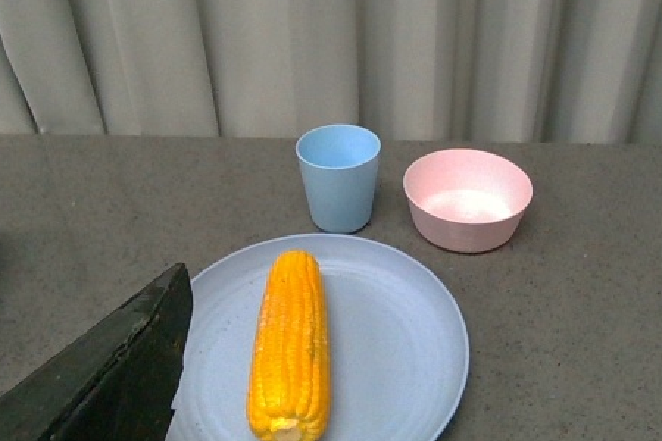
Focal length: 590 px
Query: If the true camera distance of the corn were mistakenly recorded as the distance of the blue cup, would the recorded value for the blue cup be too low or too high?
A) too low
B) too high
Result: A)
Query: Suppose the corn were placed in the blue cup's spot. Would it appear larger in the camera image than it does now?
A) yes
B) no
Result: B)
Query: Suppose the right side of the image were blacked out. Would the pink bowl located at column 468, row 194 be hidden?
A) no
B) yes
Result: B)
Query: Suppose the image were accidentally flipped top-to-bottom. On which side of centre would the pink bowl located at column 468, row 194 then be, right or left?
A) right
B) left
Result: A)
